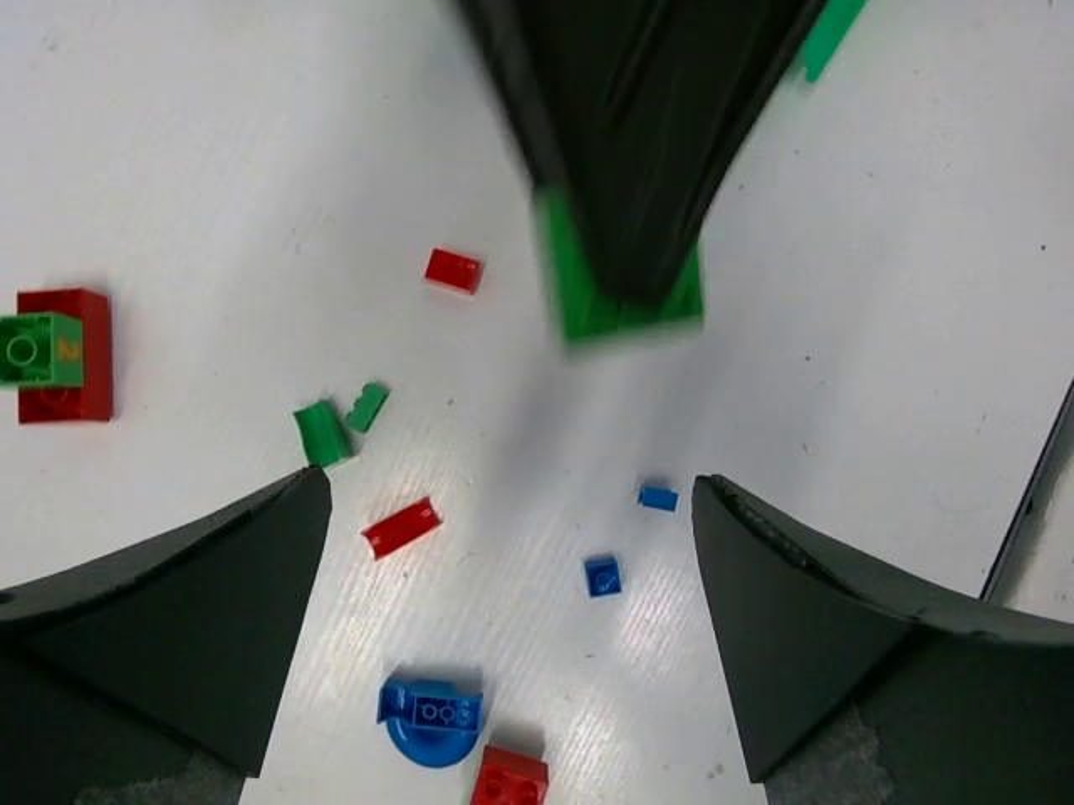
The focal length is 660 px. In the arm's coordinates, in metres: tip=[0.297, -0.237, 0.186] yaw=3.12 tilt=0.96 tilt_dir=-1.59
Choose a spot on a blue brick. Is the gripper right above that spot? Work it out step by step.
Blue brick: pixel (601, 571)
Spot straight below the gripper: (527, 472)
Gap right in the picture ≈ 0.037 m
Gap up in the picture ≈ -0.047 m
Picture right, in the arm's axes = (cos(yaw), sin(yaw)) = (cos(3.12), sin(3.12)) = (-1.000, 0.022)
Picture up, in the arm's axes = (-sin(yaw), cos(yaw)) = (-0.022, -1.000)
Move = gap right × picture right + gap up × picture up = 0.037 × (-1.000, 0.022) + (-0.047) × (-0.022, -1.000) = (-0.036, 0.048) m
New position = tip + move = (0.297, -0.237) + (-0.036, 0.048) = (0.261, -0.189) m
Distance to move = √((-0.036)² + 0.048²) = 0.060 m
Lined up (within 0.02 m)? 0.060 ≥ 0.02, so no
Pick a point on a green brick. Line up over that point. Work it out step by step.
Green brick: pixel (39, 342)
Spot straight below the gripper: (527, 472)
Gap right in the picture ≈ -0.219 m
Gap up in the picture ≈ 0.056 m
Picture right, in the arm's axes = (cos(yaw), sin(yaw)) = (cos(3.12), sin(3.12)) = (-1.000, 0.022)
Picture up, in the arm's axes = (-sin(yaw), cos(yaw)) = (-0.022, -1.000)
Move = gap right × picture right + gap up × picture up = -0.219 × (-1.000, 0.022) + 0.056 × (-0.022, -1.000) = (0.218, -0.061) m
New position = tip + move = (0.297, -0.237) + (0.218, -0.061) = (0.515, -0.298) m
Distance to move = √(0.218² + (-0.061)²) = 0.226 m
Lined up already (within 0.02 m)? 0.226 ≥ 0.02, so no
